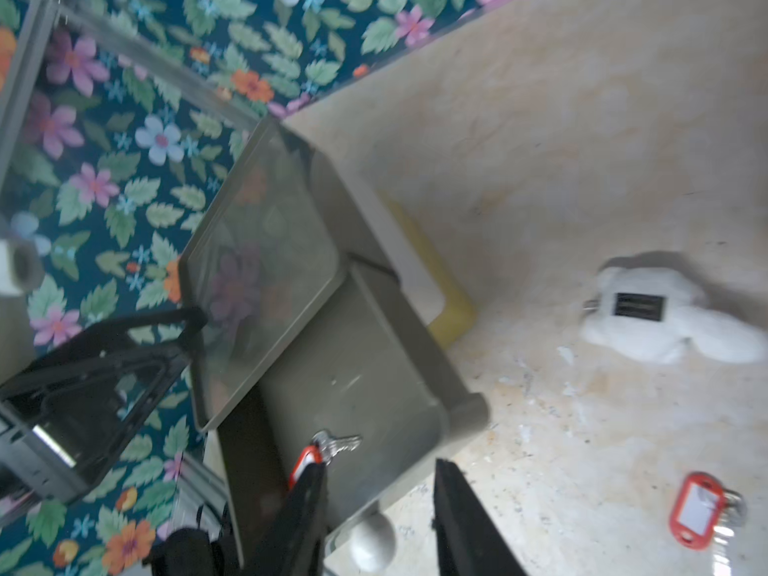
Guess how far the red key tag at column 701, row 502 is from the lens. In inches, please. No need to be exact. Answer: Roughly 9 in.
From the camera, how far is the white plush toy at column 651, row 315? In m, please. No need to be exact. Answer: Approximately 0.24 m.
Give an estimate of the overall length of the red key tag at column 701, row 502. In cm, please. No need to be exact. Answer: I make the red key tag at column 701, row 502 about 5 cm.
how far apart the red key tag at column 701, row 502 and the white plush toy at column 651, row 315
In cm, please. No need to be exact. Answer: They're about 13 cm apart.
